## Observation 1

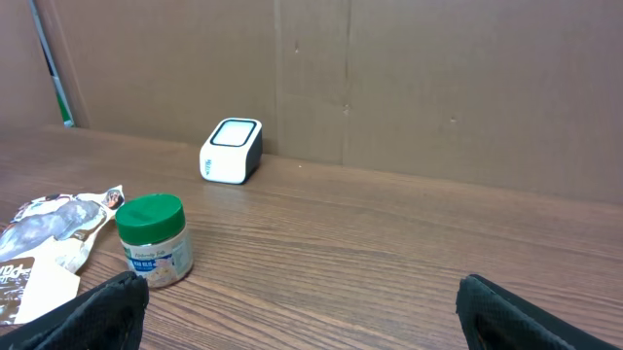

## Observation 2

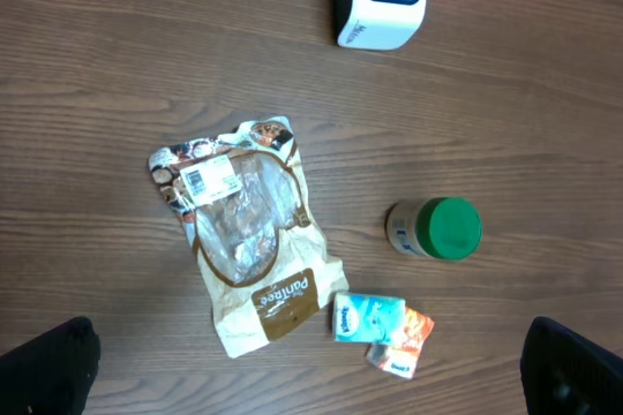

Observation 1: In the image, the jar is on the left.
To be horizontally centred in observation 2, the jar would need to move left.
